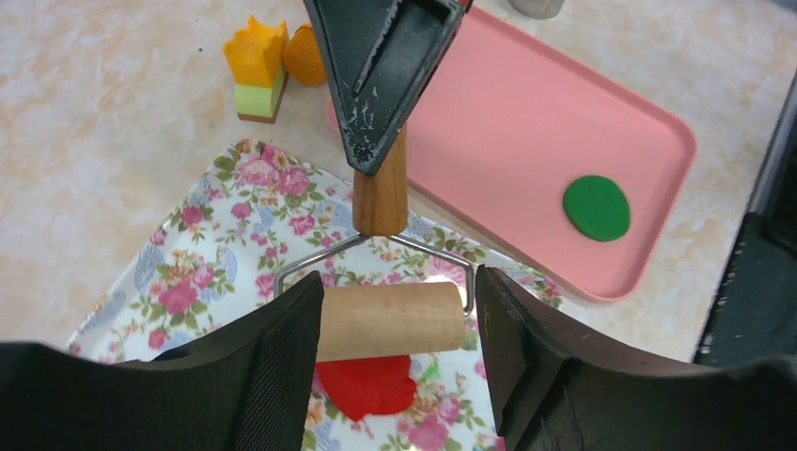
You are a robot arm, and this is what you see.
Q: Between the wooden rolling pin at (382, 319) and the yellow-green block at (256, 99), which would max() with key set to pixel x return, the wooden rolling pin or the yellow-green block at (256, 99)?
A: the wooden rolling pin
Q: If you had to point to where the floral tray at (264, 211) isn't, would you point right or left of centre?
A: right
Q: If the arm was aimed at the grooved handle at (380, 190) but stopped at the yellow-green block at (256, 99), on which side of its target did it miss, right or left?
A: left
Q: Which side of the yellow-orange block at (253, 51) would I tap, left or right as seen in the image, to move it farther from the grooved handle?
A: right
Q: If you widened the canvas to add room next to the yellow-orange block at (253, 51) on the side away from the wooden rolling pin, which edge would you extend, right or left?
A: left
